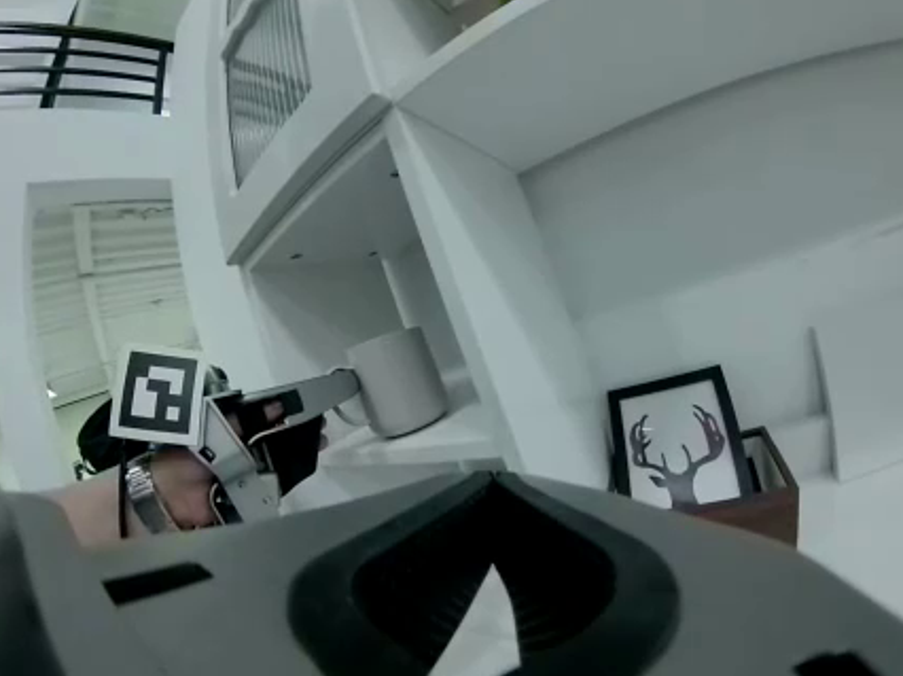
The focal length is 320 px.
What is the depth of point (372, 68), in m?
0.18
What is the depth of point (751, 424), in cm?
33.7
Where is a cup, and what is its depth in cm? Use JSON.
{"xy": [397, 369], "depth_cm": 28.7}
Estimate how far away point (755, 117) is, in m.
0.28
